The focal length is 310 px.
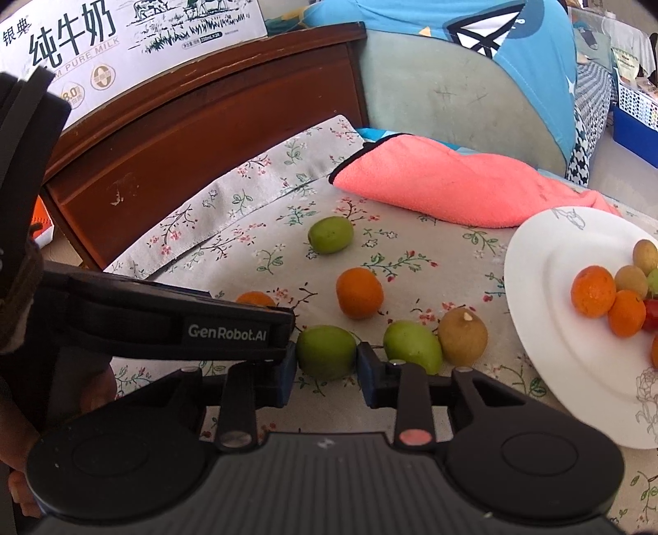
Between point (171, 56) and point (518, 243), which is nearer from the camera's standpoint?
point (518, 243)

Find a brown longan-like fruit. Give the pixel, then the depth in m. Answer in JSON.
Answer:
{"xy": [463, 336], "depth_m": 0.144}

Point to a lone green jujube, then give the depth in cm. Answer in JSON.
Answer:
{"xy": [330, 235], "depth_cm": 23.2}

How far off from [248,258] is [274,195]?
10.9 cm

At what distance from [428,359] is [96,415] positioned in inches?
5.51

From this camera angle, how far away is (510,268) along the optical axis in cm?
17.4

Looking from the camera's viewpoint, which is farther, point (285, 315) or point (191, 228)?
point (191, 228)

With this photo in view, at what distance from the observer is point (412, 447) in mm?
54

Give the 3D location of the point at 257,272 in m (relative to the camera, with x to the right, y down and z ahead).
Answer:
(-0.055, -0.004, 0.247)

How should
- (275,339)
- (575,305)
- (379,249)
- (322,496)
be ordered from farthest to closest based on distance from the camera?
(379,249) > (575,305) > (275,339) > (322,496)

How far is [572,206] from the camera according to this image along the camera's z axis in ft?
0.655

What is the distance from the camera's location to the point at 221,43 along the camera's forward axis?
0.295 m

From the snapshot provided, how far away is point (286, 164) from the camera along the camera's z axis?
1.153 ft

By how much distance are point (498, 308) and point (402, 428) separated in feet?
0.484

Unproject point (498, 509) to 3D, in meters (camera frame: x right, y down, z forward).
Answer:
(0.029, 0.038, 0.034)

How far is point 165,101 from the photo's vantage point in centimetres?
24.7

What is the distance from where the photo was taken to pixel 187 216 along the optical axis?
30.0 cm

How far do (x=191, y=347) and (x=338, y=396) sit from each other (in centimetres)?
9.9

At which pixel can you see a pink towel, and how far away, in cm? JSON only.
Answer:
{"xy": [452, 185], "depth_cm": 24.3}

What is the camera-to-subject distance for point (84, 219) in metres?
0.254
